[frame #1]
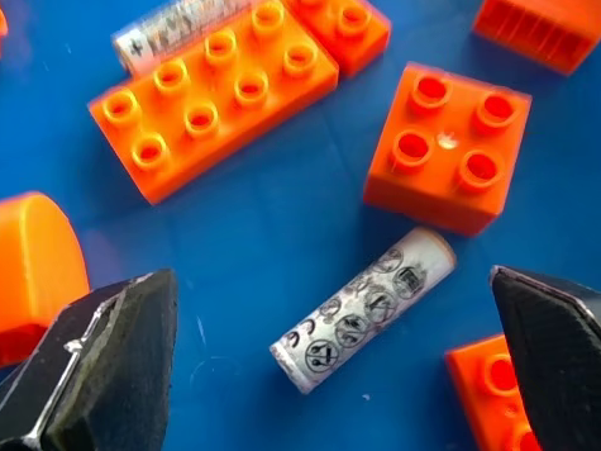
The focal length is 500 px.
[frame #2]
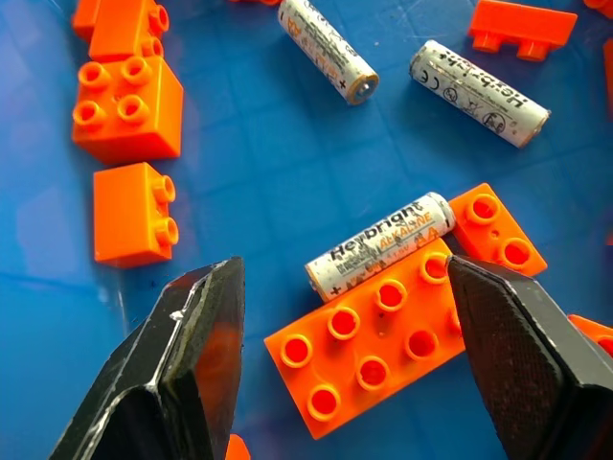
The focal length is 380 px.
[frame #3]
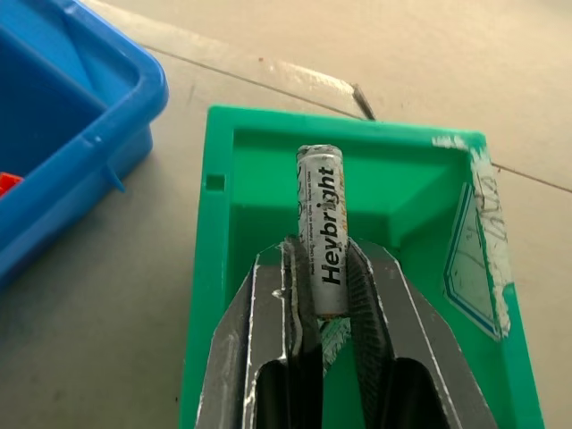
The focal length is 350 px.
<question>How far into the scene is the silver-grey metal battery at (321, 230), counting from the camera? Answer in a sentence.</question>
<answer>From the lens, the silver-grey metal battery at (321, 230) is about 3.6 inches away.</answer>
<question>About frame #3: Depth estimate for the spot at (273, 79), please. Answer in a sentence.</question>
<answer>The z-distance from the camera to the spot at (273, 79) is 10.1 inches.</answer>
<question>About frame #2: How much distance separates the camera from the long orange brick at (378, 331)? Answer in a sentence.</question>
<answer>From where the picture was taken, the long orange brick at (378, 331) is about 4.3 inches away.</answer>
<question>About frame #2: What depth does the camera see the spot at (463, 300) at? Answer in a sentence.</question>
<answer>The spot at (463, 300) lies at roughly 3.8 inches from the camera.</answer>
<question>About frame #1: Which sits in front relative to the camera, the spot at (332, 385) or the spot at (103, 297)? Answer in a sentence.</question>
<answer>Of the spot at (332, 385) and the spot at (103, 297), the one in front from the camera's view is the spot at (103, 297).</answer>
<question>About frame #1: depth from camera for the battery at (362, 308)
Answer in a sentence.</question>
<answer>The distance between the lens and the battery at (362, 308) is 4.7 inches.</answer>
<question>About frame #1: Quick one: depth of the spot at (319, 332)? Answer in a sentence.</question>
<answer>The spot at (319, 332) has a depth from the camera of 4.6 inches.</answer>
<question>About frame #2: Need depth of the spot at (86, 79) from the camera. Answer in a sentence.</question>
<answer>The depth of the spot at (86, 79) is 5.2 inches.</answer>
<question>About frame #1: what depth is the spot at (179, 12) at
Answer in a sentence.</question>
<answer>From where the picture was taken, the spot at (179, 12) is about 5.5 inches away.</answer>
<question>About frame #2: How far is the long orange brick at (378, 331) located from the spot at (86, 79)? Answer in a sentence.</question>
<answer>The estimated distance from the spot at (86, 79) to the long orange brick at (378, 331) is 5.1 inches.</answer>
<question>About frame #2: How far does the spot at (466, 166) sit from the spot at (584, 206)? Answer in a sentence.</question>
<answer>The 3D distance between the spot at (584, 206) and the spot at (466, 166) comes to 1.5 inches.</answer>
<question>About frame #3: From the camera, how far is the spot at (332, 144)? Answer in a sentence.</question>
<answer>The photo places the spot at (332, 144) at a depth of 5.4 inches.</answer>
